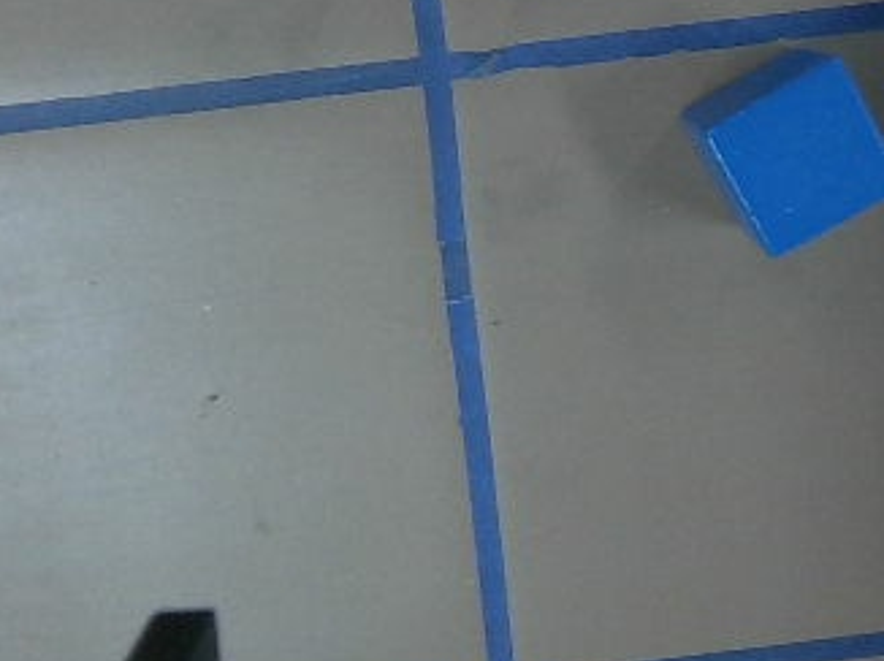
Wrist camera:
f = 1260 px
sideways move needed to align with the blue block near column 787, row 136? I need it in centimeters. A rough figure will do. right: 8
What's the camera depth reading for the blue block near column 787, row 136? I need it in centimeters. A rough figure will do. 40
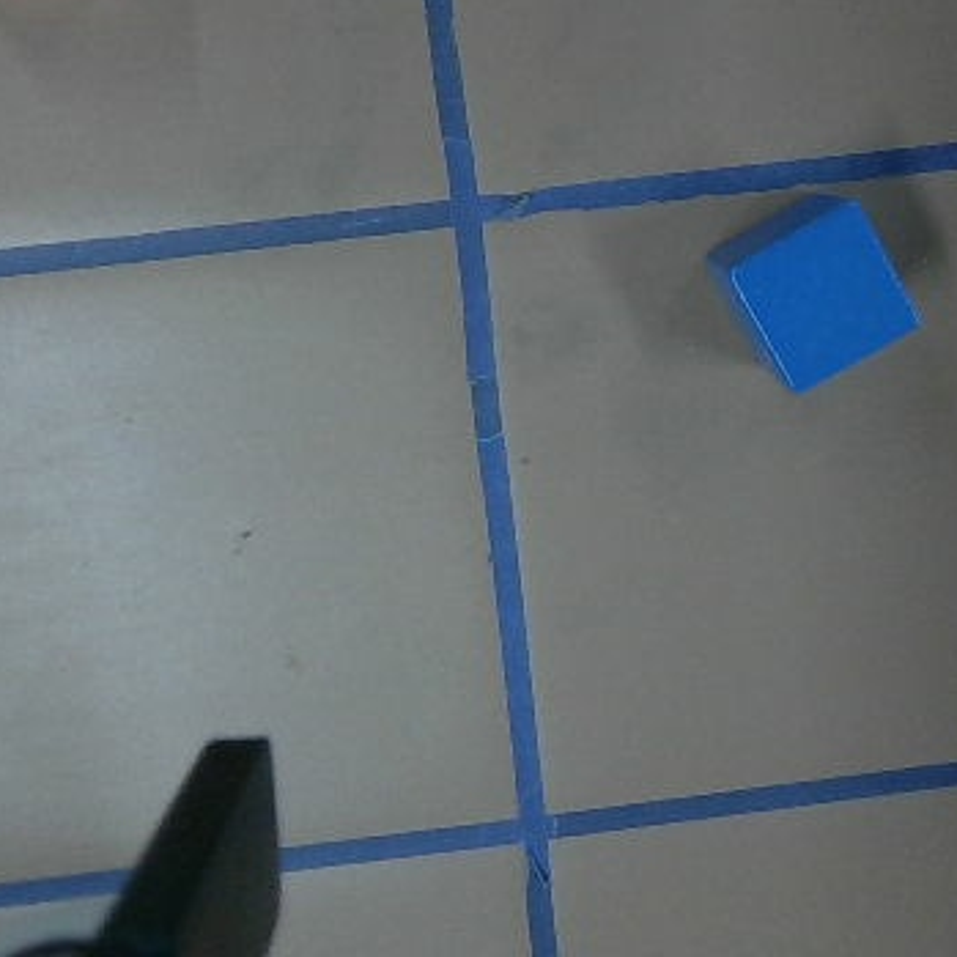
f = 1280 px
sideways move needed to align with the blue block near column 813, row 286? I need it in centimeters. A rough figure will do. right: 7
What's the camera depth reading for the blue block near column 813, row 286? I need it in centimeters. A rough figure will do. 42
